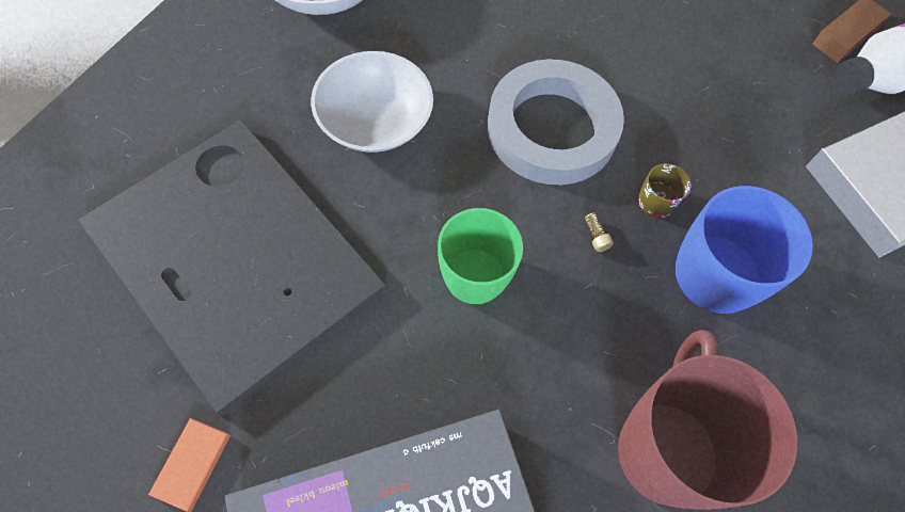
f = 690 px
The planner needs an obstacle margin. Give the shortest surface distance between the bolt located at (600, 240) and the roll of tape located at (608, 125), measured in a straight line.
37 mm
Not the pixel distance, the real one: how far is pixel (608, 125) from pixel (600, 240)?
107 mm
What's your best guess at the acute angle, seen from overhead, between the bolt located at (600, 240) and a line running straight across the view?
72°
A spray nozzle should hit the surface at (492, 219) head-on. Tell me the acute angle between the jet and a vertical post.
87°
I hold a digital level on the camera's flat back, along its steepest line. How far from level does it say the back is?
25°
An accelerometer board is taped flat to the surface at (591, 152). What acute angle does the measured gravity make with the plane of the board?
90°
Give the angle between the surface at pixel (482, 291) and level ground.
86°
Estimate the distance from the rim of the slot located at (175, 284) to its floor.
5 mm
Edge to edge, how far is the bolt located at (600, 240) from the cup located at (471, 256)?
73 mm
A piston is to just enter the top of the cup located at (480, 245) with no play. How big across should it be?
58 mm
